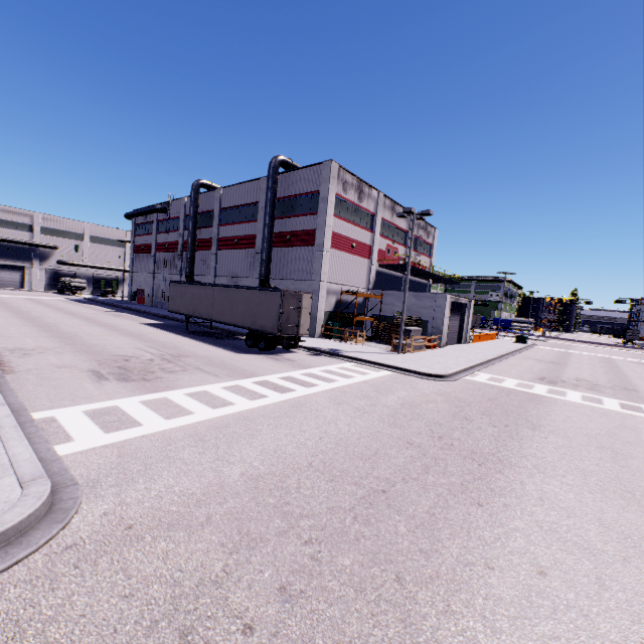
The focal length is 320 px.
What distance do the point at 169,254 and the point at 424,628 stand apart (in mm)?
48543

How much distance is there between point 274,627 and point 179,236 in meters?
45.5

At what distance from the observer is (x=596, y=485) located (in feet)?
23.8

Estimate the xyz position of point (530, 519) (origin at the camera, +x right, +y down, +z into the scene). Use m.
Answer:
(3.75, 3.55, 5.78)

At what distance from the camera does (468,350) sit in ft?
96.0

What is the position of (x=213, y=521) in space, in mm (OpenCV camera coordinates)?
(-1671, 3085, 4973)

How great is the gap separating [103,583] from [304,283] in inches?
1016

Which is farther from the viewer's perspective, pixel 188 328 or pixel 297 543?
pixel 188 328

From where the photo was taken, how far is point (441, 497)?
6.20 m

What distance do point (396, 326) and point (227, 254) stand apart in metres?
20.3

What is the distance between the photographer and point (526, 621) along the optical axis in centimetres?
382

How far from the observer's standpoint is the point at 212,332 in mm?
26984

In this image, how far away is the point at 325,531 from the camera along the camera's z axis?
4988mm

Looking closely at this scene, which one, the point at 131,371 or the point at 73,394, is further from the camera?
the point at 131,371

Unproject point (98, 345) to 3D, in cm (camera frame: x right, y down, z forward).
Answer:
(-1201, 127, 1727)

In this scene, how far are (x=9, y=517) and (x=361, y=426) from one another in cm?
743

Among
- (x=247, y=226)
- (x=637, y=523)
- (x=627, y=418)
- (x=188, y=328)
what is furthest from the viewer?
(x=247, y=226)

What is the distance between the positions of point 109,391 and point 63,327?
1633cm

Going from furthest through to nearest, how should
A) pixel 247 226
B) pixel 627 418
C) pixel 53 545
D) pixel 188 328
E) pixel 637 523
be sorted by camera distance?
1. pixel 247 226
2. pixel 188 328
3. pixel 627 418
4. pixel 637 523
5. pixel 53 545

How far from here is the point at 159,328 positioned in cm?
2633

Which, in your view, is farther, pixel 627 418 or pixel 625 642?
pixel 627 418

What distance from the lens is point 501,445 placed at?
9016mm

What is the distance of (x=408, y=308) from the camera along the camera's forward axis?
3103cm
